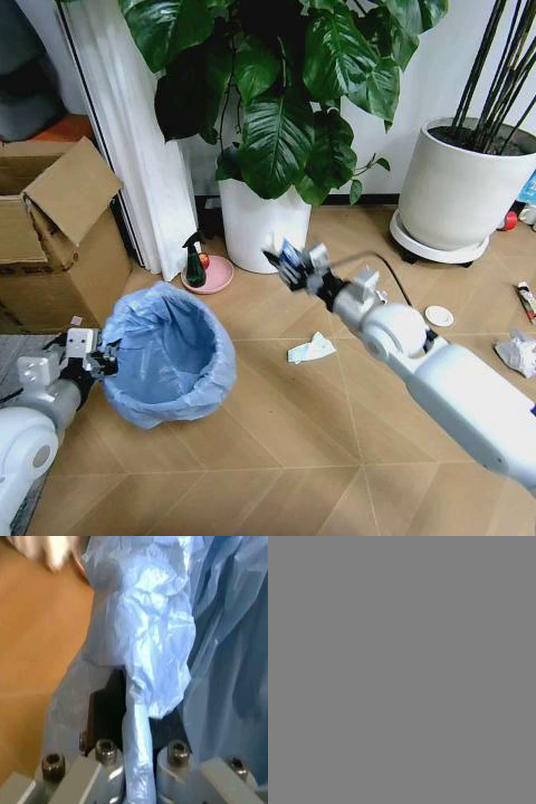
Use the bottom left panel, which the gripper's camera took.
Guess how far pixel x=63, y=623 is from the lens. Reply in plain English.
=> Around 61.3 cm.
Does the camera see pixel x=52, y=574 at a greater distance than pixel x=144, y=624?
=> yes
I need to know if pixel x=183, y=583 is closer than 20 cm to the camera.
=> yes
